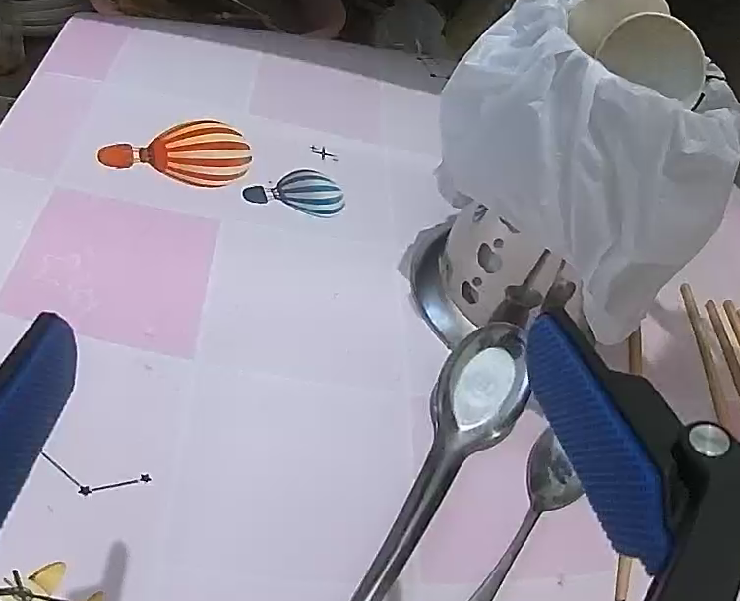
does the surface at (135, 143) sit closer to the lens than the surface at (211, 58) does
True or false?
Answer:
True.
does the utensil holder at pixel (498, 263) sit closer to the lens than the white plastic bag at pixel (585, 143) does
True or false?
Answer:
False.
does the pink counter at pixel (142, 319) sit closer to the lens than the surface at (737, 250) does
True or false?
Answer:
True.
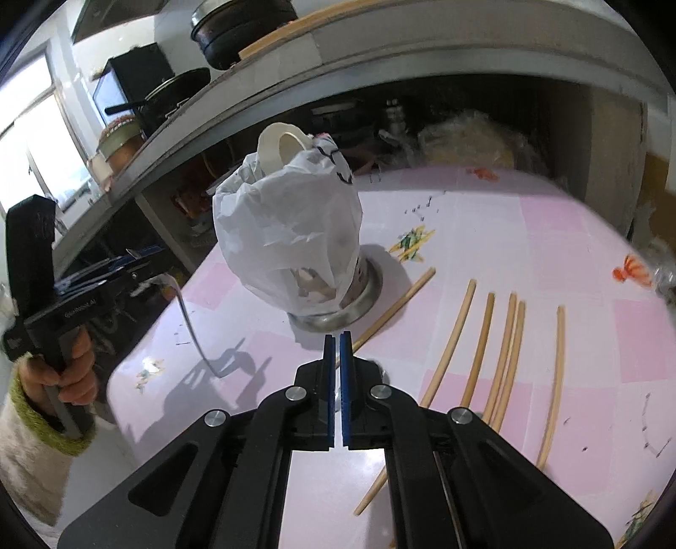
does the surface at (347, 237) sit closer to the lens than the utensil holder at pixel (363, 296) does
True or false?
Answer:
True.
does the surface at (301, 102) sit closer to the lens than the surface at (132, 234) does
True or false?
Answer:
True.
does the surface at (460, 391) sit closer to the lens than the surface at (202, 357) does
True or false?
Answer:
True.
